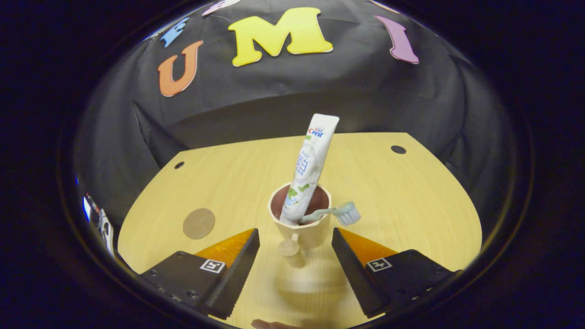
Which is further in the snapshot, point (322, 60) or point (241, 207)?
point (322, 60)

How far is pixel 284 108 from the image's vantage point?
1.502 feet

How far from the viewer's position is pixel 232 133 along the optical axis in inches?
20.72

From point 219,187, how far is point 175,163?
39.4cm

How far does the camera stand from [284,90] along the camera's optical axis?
16.37 inches

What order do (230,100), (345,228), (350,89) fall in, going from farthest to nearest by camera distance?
1. (230,100)
2. (350,89)
3. (345,228)

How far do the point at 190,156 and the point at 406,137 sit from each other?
89.6 cm

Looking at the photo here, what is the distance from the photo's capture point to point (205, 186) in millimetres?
354

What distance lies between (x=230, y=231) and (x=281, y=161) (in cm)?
24.5

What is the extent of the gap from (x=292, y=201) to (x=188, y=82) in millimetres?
686

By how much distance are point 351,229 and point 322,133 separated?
7.31 inches

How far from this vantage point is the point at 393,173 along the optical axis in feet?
0.978

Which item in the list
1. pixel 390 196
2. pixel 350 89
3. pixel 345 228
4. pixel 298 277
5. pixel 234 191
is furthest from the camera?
pixel 350 89

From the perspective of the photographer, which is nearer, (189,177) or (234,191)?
(234,191)

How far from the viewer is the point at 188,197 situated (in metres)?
0.324

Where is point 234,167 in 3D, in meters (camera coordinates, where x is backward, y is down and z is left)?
(-0.412, -0.007, 0.175)

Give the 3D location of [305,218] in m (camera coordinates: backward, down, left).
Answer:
(-0.158, 0.064, -0.013)

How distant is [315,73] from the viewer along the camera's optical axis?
14.57 inches

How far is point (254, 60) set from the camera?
356 mm

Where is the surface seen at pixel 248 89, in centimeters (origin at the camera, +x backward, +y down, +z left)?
(-41.6, -30.9, 15.4)

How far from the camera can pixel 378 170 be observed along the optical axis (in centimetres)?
31.6

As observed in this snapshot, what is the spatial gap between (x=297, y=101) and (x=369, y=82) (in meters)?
0.262

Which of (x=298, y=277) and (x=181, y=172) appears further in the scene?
(x=181, y=172)
